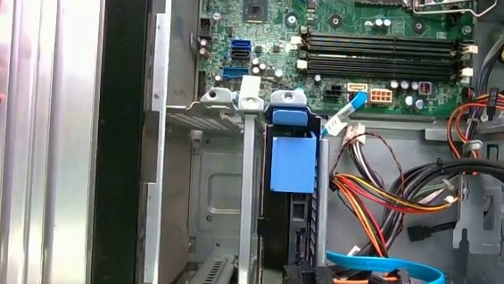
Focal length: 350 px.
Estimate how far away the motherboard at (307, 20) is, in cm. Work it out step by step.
Real size ~ 24.4 cm
Edges: (200, 20), (472, 22)
Apparent size = sqrt((472 - 200)**2 + (22 - 20)**2) = 272 px
Distance = focal length * real size / apparent size = 350 * 24.4 / 272 = 31.4 cm
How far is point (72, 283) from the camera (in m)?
0.321
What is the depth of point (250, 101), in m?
0.168
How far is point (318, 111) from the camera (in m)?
0.315
